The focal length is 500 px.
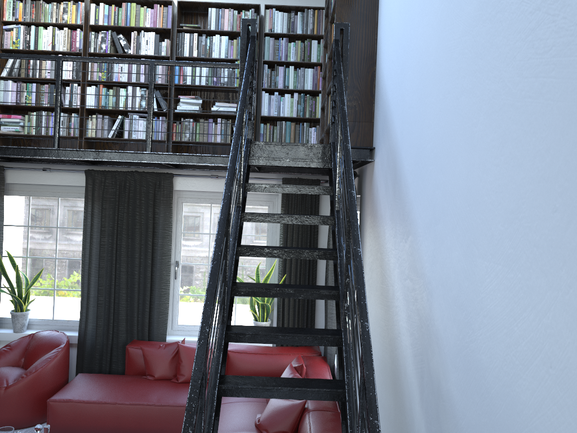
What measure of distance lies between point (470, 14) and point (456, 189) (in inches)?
22.7

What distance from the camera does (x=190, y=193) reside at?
5.53 meters

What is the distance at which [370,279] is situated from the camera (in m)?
3.29

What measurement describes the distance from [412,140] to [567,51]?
1.28 m

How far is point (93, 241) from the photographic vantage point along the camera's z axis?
5.26 metres

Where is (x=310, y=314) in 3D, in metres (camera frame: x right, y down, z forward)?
(0.23, 1.25, 5.27)

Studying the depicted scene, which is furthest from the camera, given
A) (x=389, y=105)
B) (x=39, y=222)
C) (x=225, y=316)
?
(x=39, y=222)

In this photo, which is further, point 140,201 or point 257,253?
point 140,201

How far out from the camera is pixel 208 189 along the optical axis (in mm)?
5404

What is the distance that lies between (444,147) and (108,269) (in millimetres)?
4370

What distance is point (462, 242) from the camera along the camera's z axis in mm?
1626

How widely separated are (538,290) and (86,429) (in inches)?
169

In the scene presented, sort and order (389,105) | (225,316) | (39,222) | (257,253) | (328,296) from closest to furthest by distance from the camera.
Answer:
1. (225,316)
2. (328,296)
3. (257,253)
4. (389,105)
5. (39,222)

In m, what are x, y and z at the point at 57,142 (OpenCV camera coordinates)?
(-2.07, -0.48, 4.47)

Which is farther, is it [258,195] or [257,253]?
[258,195]

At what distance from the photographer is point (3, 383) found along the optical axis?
4.46 metres

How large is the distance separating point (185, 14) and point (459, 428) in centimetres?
497

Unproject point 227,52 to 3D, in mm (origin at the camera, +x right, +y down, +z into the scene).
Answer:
(-630, -1487, 5148)

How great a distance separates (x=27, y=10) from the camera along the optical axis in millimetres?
5135

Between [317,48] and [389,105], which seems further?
[317,48]

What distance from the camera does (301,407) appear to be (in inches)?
148

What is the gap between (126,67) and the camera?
5.14 m

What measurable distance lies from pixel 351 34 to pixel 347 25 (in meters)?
0.07
